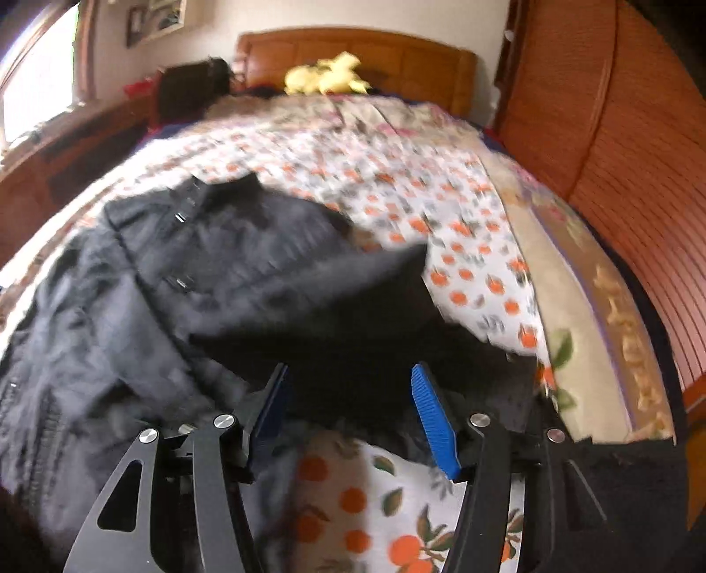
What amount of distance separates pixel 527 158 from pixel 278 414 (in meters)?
1.197

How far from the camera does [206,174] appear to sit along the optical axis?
488 mm

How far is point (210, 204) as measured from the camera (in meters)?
0.357

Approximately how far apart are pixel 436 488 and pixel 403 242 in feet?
0.977

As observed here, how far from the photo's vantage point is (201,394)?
0.171 meters

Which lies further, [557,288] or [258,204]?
[258,204]

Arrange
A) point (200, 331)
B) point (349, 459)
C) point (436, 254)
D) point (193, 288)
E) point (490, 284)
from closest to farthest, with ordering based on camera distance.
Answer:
point (200, 331), point (349, 459), point (193, 288), point (490, 284), point (436, 254)

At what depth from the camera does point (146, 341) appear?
0.190 meters

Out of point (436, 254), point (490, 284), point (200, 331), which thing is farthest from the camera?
point (436, 254)

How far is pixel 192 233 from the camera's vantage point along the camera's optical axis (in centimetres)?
31.7

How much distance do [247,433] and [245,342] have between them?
0.091 meters

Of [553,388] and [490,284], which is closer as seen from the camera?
[553,388]

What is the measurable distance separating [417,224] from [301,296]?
29.8cm

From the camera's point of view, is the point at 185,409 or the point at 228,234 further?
the point at 228,234

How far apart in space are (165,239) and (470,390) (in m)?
0.416

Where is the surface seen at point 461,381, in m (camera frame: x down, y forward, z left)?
(0.070, 0.210, -0.092)

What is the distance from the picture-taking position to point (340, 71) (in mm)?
1048

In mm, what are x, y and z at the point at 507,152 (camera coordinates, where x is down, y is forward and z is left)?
(-609, 869, -639)

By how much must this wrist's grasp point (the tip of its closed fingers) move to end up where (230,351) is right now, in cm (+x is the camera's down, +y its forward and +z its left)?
(-0.4, 2.4, 7.7)

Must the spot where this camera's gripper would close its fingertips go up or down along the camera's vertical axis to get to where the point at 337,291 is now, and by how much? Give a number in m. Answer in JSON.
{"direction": "up", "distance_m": 0.041}

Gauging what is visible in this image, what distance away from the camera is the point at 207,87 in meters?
0.992

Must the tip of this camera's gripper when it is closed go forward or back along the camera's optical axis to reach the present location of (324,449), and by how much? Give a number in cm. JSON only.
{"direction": "forward", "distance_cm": 5.3}

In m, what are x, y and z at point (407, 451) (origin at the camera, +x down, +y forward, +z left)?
(0.118, 0.183, -0.042)

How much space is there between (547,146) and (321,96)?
105.2 centimetres

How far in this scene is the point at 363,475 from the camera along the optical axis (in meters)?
0.171

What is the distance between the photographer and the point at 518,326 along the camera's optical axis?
0.264 meters

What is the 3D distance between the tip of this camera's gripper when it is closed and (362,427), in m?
0.089
